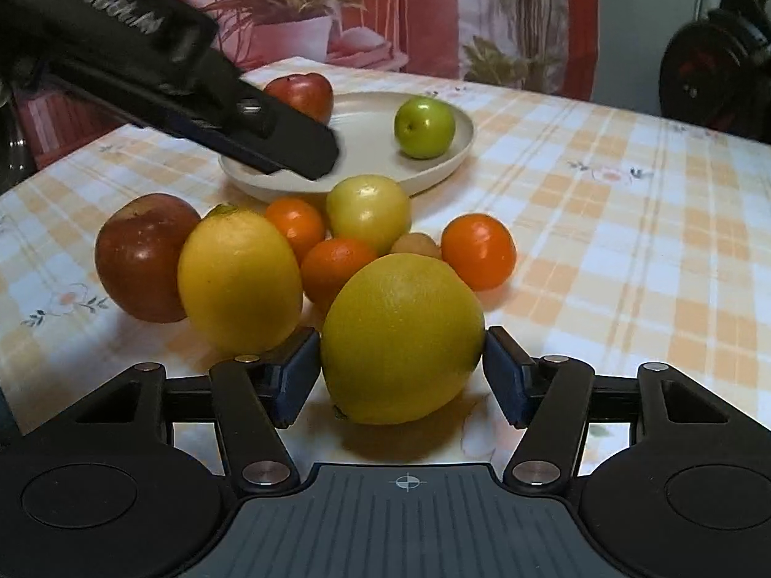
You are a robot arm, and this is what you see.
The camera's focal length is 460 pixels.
In the comparison between the large yellow lemon @ <404, 329> and the green apple @ <424, 124>, the closer to the camera is the large yellow lemon.
To fit around the green apple @ <424, 124>, the fingers should spread 0.045 meters.
